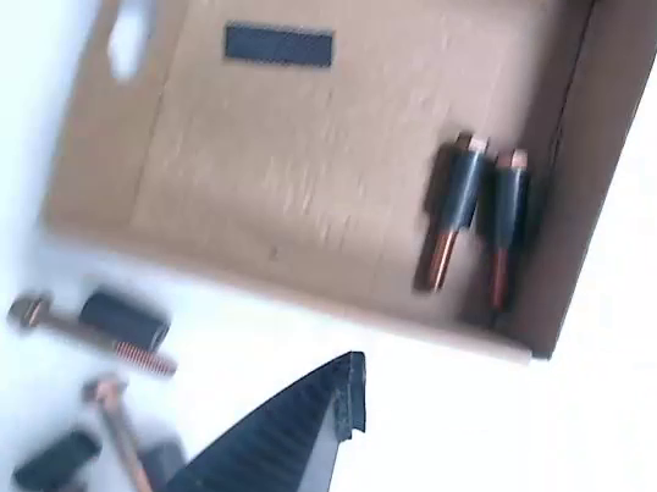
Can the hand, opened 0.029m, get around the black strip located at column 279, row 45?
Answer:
yes
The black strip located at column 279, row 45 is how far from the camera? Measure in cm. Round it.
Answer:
about 25cm
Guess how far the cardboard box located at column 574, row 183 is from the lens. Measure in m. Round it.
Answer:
about 0.24m
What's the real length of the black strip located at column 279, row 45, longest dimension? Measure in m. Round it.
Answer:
about 0.05m
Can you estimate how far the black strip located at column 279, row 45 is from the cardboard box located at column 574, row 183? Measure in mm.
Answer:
about 147mm
